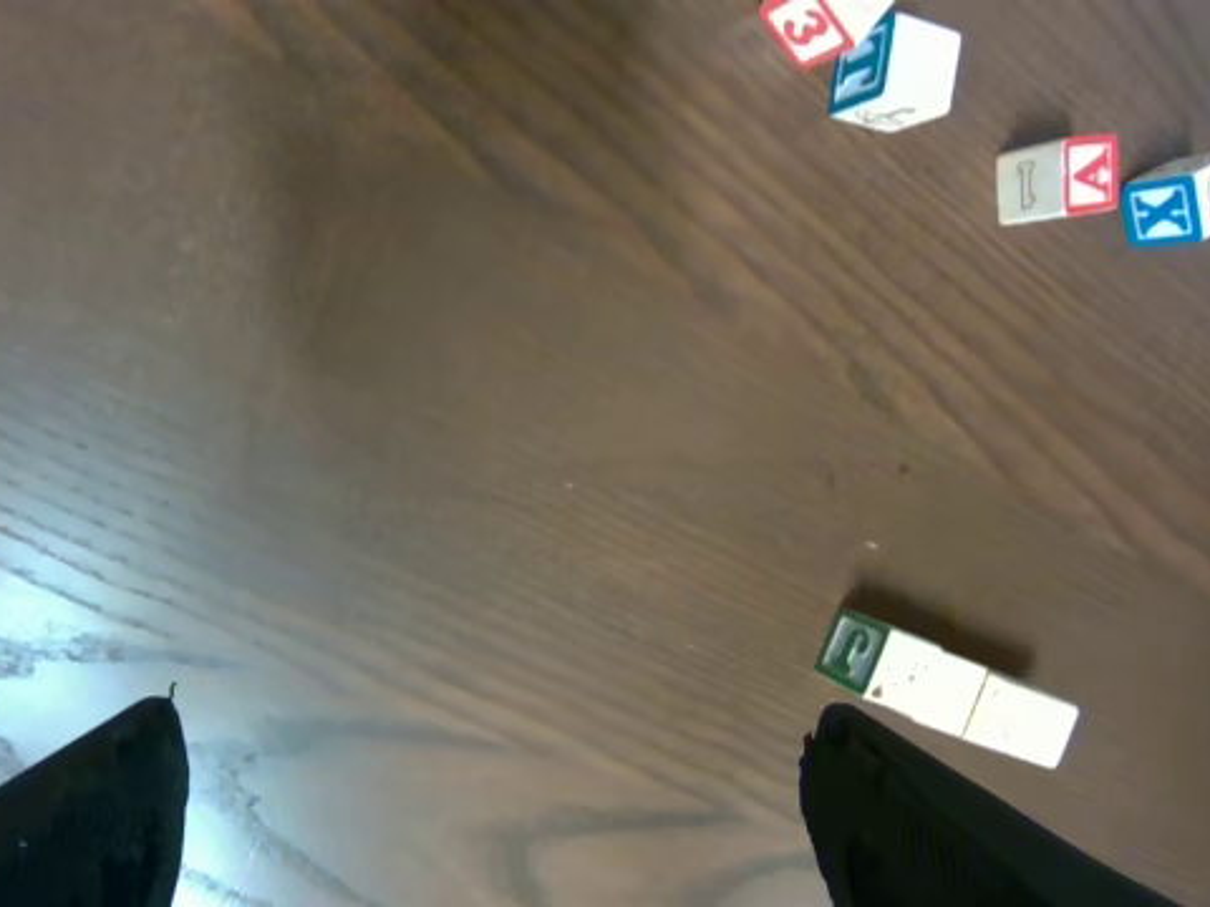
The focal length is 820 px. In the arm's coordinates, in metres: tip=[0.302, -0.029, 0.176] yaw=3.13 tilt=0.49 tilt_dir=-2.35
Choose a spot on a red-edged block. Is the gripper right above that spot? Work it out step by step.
Red-edged block: at (1087, 149)
Spot straight below the gripper: (300, 497)
Error right in the image ≈ 0.300 m
Error up in the image ≈ 0.129 m
Image right, in the arm's axes = (cos(yaw), sin(yaw)) = (cos(3.13), sin(3.13)) = (-1.000, 0.012)
Image up, in the arm's axes = (-sin(yaw), cos(yaw)) = (-0.012, -1.000)
Move = error right × image right + error up × image up = 0.300 × (-1.000, 0.012) + 0.129 × (-0.012, -1.000) = (-0.302, -0.125) m
Target = tip + move = (0.302, -0.029) + (-0.302, -0.125) = (0.000, -0.154) m
Distance to move = √((-0.302)² + (-0.125)²) = 0.327 m
Lined up (within 0.02 m)? 0.327 ≥ 0.02, so no
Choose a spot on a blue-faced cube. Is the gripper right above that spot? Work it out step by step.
Blue-faced cube: at (1188, 200)
Spot straight below the gripper: (300, 497)
Error right in the image ≈ 0.364 m
Error up in the image ≈ 0.115 m
Image right, in the arm's axes = (cos(yaw), sin(yaw)) = (cos(3.13), sin(3.13)) = (-1.000, 0.012)
Image up, in the arm's axes = (-sin(yaw), cos(yaw)) = (-0.012, -1.000)
Move = error right × image right + error up × image up = 0.364 × (-1.000, 0.012) + 0.115 × (-0.012, -1.000) = (-0.365, -0.111) m
Target = tip + move = (0.302, -0.029) + (-0.365, -0.111) = (-0.063, -0.140) m
Distance to move = √((-0.365)² + (-0.111)²) = 0.382 m
Lined up (within 0.02 m)? 0.382 ≥ 0.02, so no
